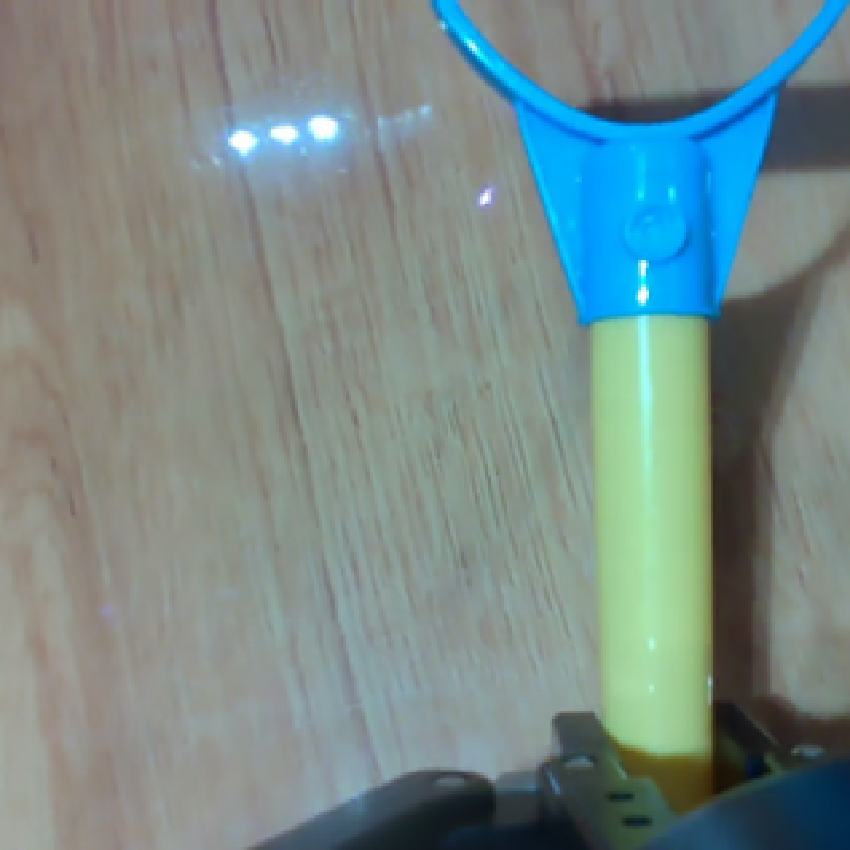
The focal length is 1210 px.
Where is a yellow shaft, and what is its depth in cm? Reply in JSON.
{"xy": [647, 349], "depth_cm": 17.4}
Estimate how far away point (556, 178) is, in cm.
18.4
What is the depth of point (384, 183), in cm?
32.5
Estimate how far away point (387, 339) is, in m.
0.31
